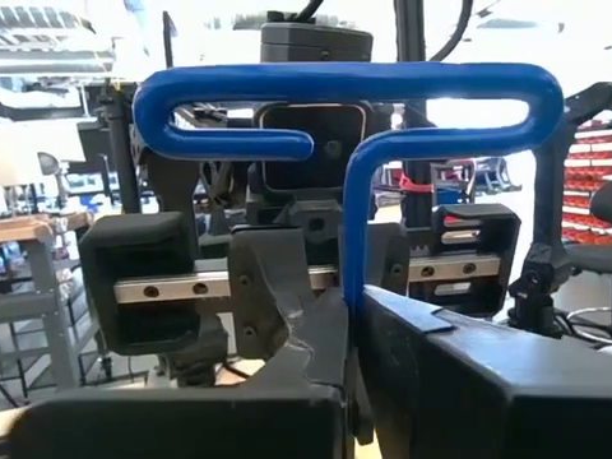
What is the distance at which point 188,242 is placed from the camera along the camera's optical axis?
17.6cm

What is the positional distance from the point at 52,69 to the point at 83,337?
3380 millimetres

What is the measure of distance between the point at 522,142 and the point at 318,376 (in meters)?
0.063

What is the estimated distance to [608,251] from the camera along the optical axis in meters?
1.997

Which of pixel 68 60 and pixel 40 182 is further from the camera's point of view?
pixel 68 60

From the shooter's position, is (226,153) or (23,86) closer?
(226,153)

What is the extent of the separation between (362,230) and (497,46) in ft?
17.324

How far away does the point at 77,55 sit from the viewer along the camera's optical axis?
14.131ft

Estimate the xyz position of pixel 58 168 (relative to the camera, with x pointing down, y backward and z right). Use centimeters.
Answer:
(-29.8, -206.8, -122.0)

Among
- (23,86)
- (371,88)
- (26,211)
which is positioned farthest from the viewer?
(23,86)

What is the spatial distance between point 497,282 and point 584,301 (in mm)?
2897

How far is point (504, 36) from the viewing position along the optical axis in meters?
4.429

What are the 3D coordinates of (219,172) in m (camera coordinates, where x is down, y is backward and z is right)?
(-0.039, -0.286, -0.059)

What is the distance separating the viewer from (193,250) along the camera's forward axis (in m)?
0.183

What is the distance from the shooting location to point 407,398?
68mm

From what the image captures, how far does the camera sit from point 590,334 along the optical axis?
6.971 ft

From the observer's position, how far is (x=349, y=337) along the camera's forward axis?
78 millimetres
